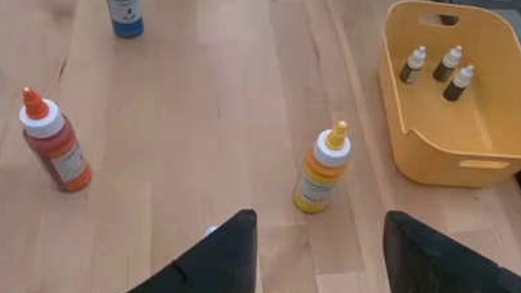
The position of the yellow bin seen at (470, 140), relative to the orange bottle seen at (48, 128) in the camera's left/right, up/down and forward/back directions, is 0.384 m right, 0.000 m down and 0.164 m forward.
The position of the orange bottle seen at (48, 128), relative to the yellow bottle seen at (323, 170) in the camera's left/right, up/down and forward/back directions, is 0.206 m left, 0.032 m up and 0.031 m back.
